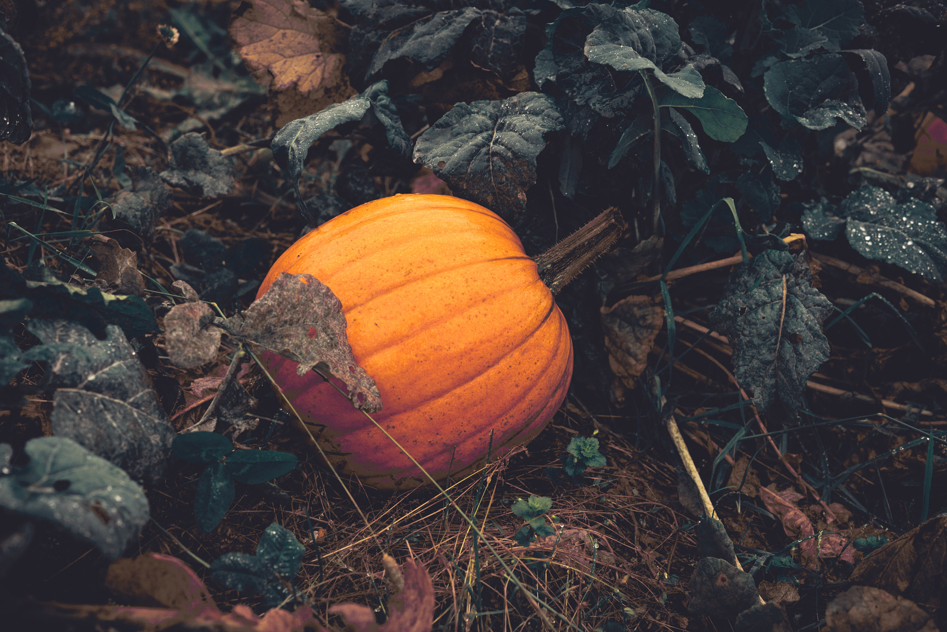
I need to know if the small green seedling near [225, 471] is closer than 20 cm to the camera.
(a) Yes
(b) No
(b)
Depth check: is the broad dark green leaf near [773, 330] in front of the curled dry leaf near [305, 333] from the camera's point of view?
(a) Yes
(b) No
(b)
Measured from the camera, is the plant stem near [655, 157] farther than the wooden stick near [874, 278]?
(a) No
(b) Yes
(a)
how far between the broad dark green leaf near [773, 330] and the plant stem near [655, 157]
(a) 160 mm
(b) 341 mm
(a)
